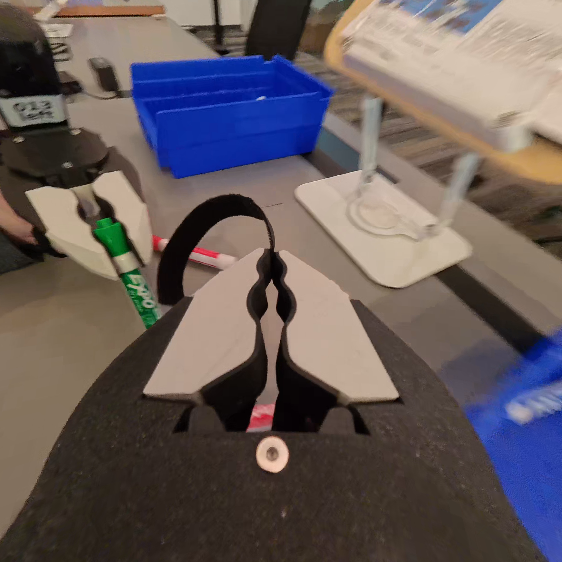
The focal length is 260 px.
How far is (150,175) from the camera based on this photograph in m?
0.409

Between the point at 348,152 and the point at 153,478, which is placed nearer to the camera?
the point at 153,478

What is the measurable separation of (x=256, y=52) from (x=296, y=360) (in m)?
1.570

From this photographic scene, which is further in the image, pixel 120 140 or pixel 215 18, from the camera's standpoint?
pixel 215 18

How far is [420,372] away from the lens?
72mm

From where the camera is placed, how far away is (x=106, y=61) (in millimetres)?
681

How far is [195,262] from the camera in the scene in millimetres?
309

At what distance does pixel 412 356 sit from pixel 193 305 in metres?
0.070

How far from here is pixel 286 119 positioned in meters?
0.413

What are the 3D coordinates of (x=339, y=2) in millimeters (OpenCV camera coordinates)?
(902, -4322, 3973)

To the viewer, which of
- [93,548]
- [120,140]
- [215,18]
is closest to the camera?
[93,548]

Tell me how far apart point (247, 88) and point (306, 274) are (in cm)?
58.8

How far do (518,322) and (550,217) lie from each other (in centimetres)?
205.2

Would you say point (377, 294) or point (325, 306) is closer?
point (325, 306)

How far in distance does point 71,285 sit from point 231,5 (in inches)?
221.45

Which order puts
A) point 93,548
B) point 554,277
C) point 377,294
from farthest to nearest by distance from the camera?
point 554,277 → point 377,294 → point 93,548

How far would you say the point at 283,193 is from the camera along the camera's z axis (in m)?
0.412

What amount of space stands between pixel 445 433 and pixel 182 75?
24.59 inches

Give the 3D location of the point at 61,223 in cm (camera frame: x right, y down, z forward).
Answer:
(-16.1, -4.2, 18.3)

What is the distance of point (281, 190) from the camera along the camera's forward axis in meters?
0.415

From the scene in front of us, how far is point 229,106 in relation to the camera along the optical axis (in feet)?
1.160

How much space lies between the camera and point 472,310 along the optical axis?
308mm

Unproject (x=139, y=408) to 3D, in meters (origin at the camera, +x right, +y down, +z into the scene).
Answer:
(-0.033, 0.029, 0.059)
